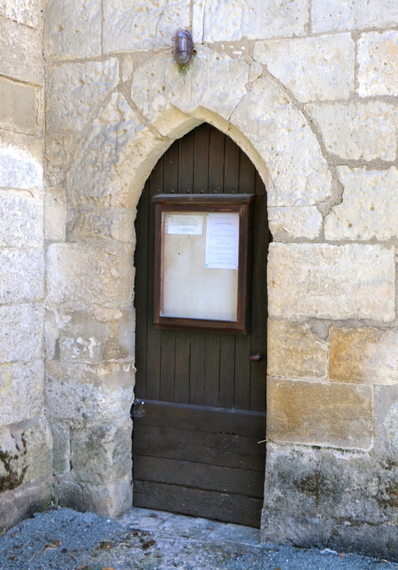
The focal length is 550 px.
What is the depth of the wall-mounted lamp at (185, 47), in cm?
279.3
